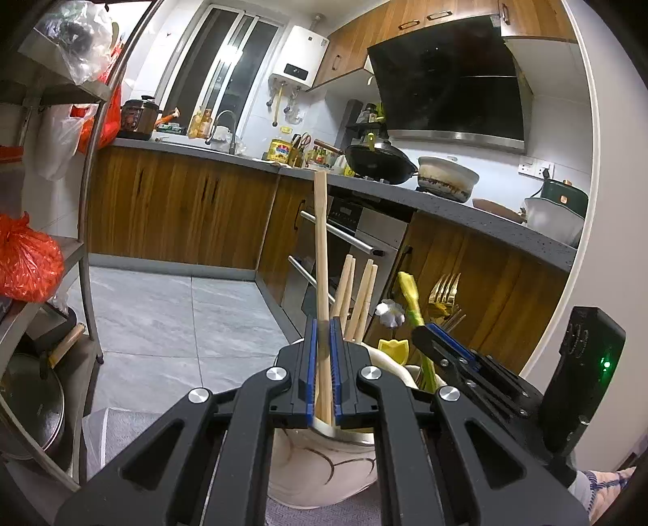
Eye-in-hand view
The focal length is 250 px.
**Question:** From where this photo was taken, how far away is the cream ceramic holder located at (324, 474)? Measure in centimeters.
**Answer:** 9.4

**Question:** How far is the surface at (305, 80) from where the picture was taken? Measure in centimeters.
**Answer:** 159.2

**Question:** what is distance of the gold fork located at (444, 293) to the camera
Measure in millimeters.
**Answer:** 224

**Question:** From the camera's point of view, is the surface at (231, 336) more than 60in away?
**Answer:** No.

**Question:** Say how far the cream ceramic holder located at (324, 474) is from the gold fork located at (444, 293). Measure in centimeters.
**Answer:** 19.3

